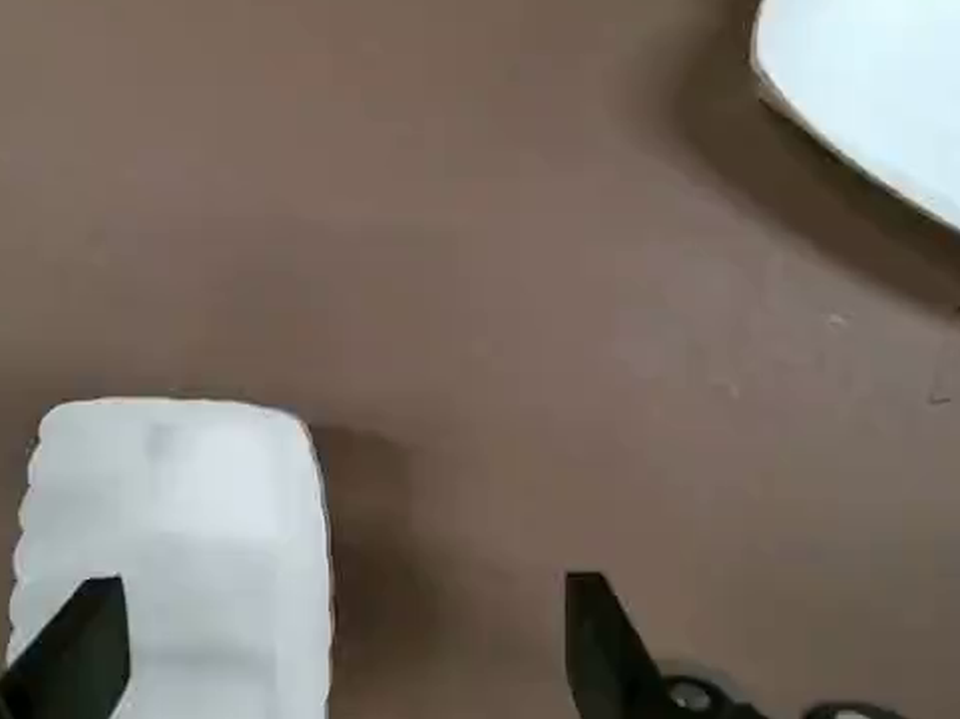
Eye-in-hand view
### Left or right of the claw is the box at (921, 30)?
right

### Estimate how much forward motion is left before the fingertips draw even with the box at (921, 30). Report lengths in cm.
~9.7cm

### Which direction along the image's vertical axis must the gripper shift to point at the box at (921, 30)?
up

